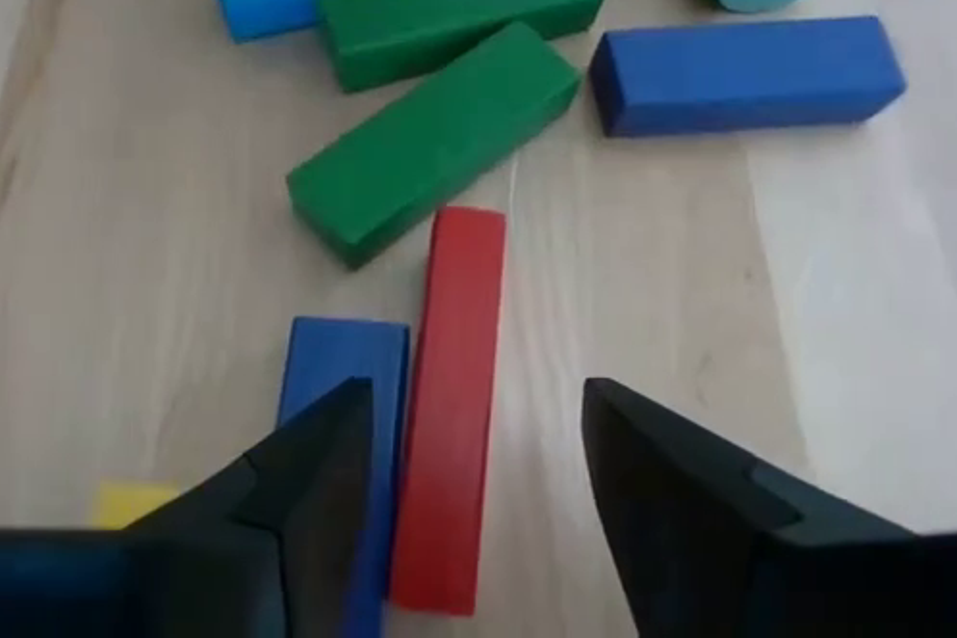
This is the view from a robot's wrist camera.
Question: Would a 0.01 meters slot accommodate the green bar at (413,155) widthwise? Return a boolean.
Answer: False

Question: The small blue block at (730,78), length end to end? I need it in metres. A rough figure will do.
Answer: I'd put the small blue block at (730,78) at 0.08 meters.

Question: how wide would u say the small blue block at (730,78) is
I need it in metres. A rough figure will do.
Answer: Maybe 0.03 meters.

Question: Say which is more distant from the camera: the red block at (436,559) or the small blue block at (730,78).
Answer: the small blue block

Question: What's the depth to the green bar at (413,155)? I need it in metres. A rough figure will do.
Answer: Depth: 0.15 meters.

